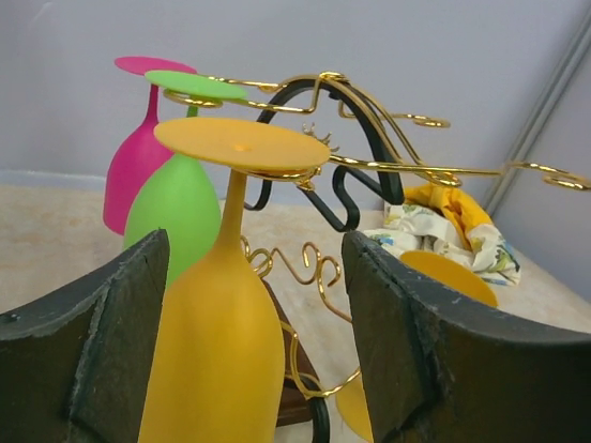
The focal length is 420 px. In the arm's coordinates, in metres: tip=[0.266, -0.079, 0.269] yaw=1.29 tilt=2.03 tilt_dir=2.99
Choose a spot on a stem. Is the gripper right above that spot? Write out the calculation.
Stem: at (230, 228)
Spot straight below the gripper: (209, 414)
Gap right in the image ≈ -0.008 m (measured parallel to the ground, though from here the point appears right of the landing spot)
Gap up in the image ≈ 0.040 m
Image right, in the arm's axes = (cos(yaw), sin(yaw)) = (cos(1.29), sin(1.29)) = (0.277, 0.961)
Image up, in the arm's axes = (-sin(yaw), cos(yaw)) = (-0.961, 0.277)
Move = gap right * image right + gap up * image up = -0.008 * (0.277, 0.961) + 0.040 * (-0.961, 0.277) = (-0.041, 0.003) m
New position = tip + move = (0.266, -0.079) + (-0.041, 0.003) = (0.225, -0.076) m
Distance to move = sqrt((-0.041)^2 + 0.003^2) = 0.041 m
Lined up (within 0.02 m)? 0.041 >= 0.02, so no
